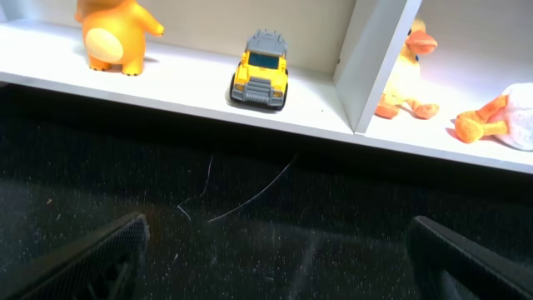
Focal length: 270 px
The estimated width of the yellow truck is 53 mm.
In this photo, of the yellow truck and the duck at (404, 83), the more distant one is the duck.
